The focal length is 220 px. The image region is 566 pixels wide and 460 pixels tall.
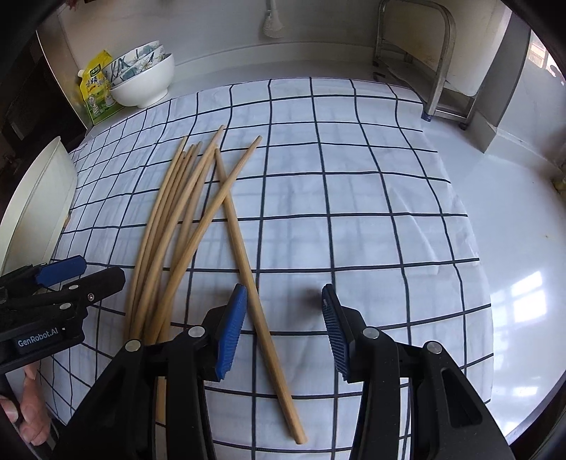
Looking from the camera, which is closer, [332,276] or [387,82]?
[332,276]

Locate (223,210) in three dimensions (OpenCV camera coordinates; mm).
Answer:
(-46, -23, 159)

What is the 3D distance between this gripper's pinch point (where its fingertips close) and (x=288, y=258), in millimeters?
27

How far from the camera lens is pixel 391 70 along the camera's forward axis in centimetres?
23.4

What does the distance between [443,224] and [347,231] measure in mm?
81

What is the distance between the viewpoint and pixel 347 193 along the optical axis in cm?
15.5

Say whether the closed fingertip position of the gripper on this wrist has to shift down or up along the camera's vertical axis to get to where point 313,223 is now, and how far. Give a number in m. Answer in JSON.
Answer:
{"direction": "up", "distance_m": 0.049}

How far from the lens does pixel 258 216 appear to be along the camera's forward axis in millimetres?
154

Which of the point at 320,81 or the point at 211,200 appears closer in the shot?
the point at 211,200

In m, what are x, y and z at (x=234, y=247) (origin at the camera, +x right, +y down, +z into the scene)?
(-0.033, 0.004, 0.143)

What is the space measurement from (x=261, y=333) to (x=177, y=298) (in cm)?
6.3

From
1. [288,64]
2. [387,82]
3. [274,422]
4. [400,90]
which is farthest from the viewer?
[288,64]

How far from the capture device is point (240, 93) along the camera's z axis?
20.8 cm

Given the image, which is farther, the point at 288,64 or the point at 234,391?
the point at 288,64

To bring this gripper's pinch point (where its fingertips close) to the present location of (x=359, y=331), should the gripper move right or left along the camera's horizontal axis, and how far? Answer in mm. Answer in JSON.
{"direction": "right", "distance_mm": 29}

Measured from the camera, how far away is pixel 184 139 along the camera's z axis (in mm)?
201

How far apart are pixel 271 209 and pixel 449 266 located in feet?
0.450

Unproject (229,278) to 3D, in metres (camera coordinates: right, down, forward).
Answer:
(-0.035, 0.024, 0.135)

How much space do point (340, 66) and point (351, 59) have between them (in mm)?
49

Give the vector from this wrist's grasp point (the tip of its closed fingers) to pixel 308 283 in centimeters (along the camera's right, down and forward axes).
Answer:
(1.4, -1.1, 0.0)

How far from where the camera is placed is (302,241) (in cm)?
14.2

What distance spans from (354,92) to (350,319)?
22.2cm

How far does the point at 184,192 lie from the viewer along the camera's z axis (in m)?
0.159

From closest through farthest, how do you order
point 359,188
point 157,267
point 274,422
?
point 274,422
point 157,267
point 359,188

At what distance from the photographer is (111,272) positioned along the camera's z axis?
114mm

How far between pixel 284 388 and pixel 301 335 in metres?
0.033

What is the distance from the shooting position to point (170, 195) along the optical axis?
0.544ft
